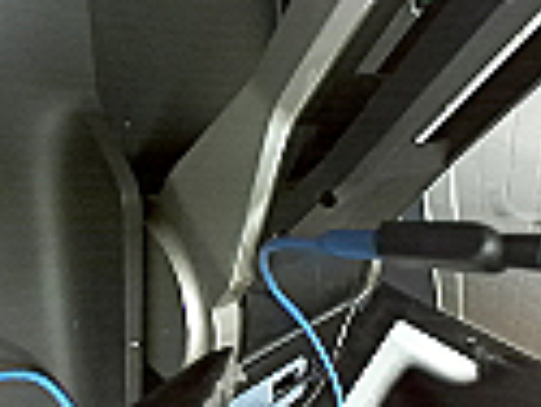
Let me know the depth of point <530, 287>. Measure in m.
1.410 m
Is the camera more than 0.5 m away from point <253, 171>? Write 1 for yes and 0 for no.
0
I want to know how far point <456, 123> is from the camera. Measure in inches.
9.1 in
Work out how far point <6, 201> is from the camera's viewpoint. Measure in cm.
21.3 cm
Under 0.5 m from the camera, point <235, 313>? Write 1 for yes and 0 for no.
1
